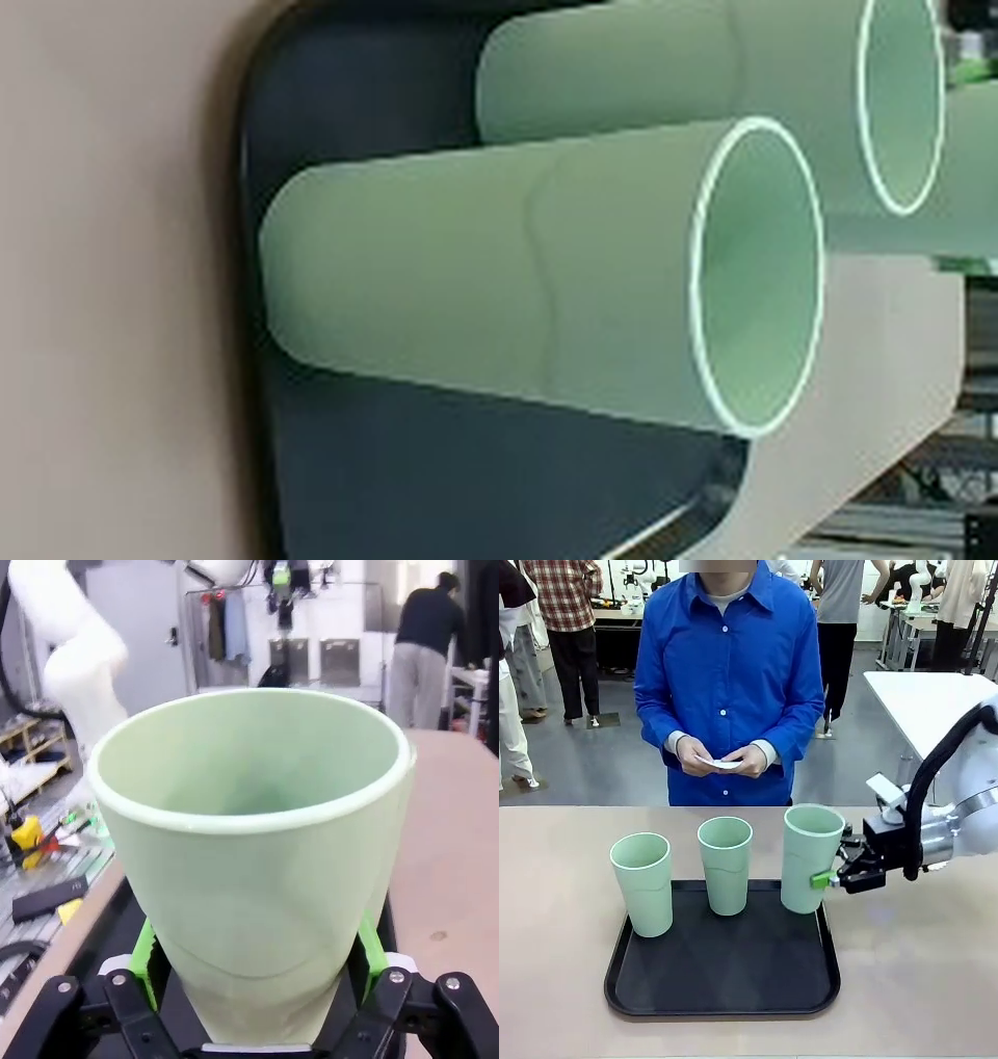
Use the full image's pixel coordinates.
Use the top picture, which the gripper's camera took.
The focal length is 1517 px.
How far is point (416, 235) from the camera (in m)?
0.426
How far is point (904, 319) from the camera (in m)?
0.994
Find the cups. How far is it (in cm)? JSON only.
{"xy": [540, 257], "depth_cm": 40.0}
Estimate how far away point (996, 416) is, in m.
2.626
